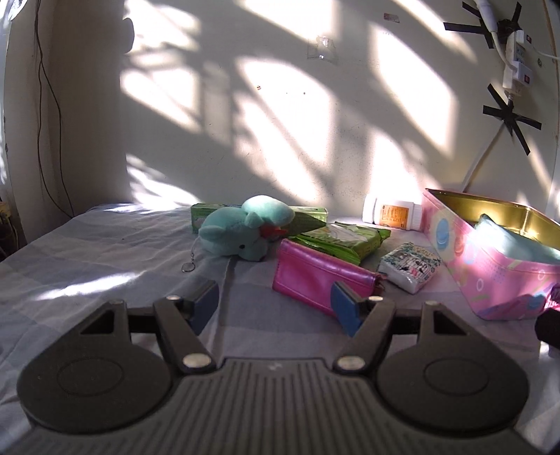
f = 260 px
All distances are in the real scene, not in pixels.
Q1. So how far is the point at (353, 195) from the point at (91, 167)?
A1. 22.2 in

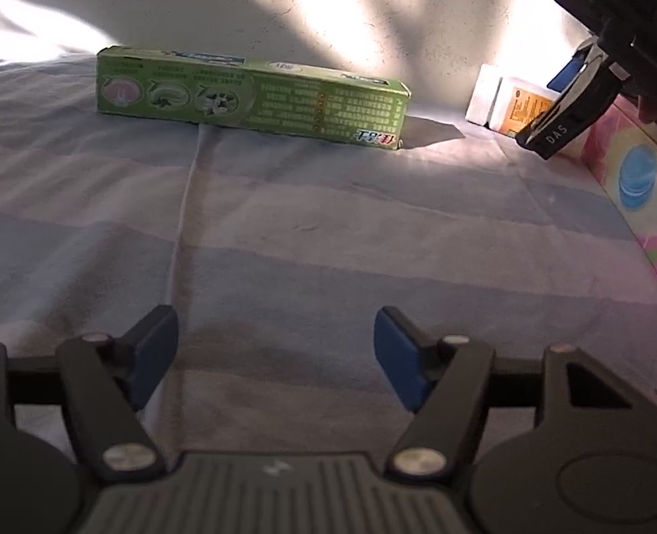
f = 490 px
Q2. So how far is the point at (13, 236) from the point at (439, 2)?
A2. 13.9 in

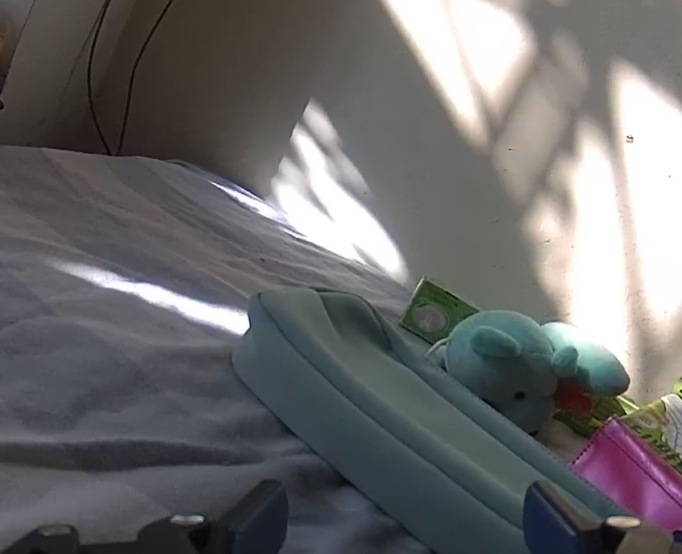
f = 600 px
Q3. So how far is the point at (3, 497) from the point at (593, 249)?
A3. 19.2 in

